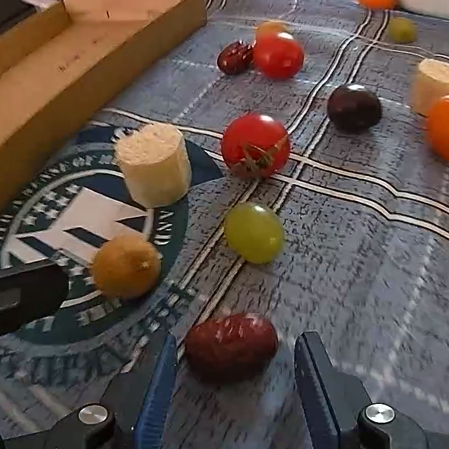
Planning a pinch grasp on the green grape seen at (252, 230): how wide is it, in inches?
About 1.0 in.

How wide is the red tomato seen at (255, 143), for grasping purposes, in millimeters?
I'd estimate 31 mm.

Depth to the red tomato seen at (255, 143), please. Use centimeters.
It's 16.5 cm away.

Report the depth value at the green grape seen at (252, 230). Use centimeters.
Close to 14.8 cm.

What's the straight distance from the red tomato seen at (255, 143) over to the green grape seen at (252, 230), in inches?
About 1.7 in.

